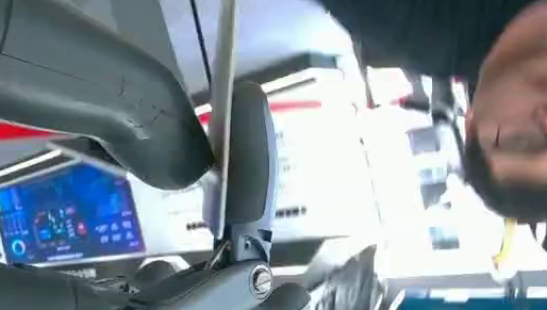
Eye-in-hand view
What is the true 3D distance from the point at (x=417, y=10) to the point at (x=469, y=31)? ~9.1 centimeters.
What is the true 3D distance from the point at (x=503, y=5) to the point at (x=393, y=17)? ~16.7 centimeters.
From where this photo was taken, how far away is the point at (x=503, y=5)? ~75.0 centimeters.
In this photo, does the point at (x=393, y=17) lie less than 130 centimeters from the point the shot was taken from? Yes.
